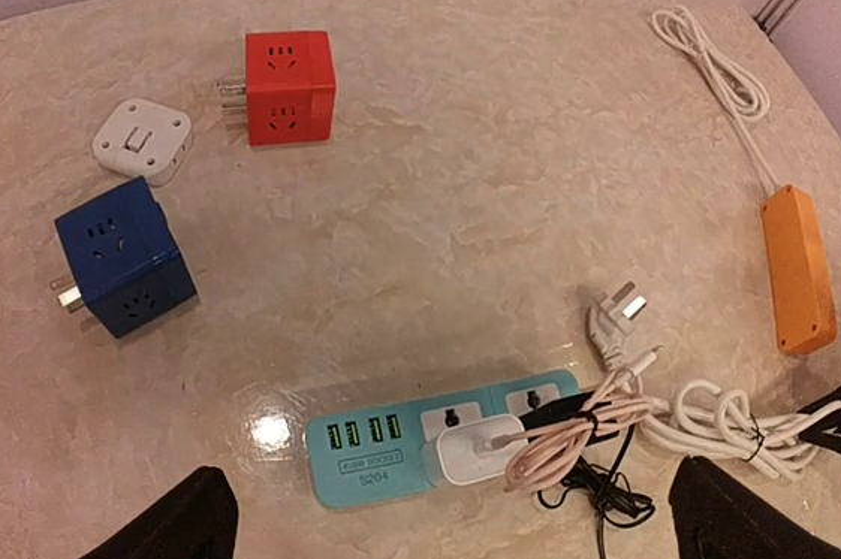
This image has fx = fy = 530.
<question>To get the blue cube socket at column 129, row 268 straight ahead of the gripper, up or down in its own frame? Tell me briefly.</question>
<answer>The gripper should go down.</answer>
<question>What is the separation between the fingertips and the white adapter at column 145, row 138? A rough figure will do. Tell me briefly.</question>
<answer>My estimate: 33 centimetres.</answer>
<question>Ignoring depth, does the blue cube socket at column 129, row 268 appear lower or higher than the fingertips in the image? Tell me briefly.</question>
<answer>The blue cube socket at column 129, row 268 is higher in the image.</answer>
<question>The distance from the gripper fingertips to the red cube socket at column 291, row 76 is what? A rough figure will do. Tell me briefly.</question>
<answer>The gap is 29 centimetres.</answer>
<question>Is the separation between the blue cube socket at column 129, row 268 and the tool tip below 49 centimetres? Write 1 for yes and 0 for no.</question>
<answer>1</answer>
